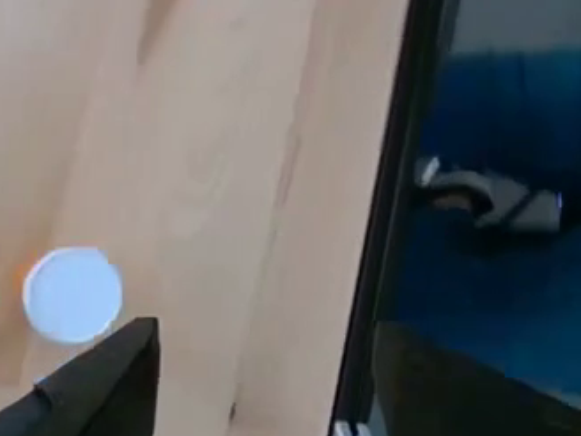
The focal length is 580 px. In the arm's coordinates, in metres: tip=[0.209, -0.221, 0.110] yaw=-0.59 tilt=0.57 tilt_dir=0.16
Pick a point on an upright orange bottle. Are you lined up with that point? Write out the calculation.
Upright orange bottle: at (75, 298)
Going straight down, the gripper lands at: (111, 304)
Gap right in the picture: about -0.026 m
Gap up in the picture: about 0.007 m
Picture right, in the arm's axes = (cos(yaw), sin(yaw)) = (cos(-0.59), sin(-0.59)) = (0.831, -0.556)
Picture up, in the arm's axes = (-sin(yaw), cos(yaw)) = (0.556, 0.831)
Move = gap right * picture right + gap up * picture up = -0.026 * (0.831, -0.556) + 0.007 * (0.556, 0.831) = (-0.018, 0.020) m
Goal = tip + move = (0.209, -0.221) + (-0.018, 0.020) = (0.191, -0.201) m
Distance to move = sqrt((-0.018)^2 + 0.020^2) = 0.027 m
Lined up (within 0.02 m)? 0.027 >= 0.02, so no
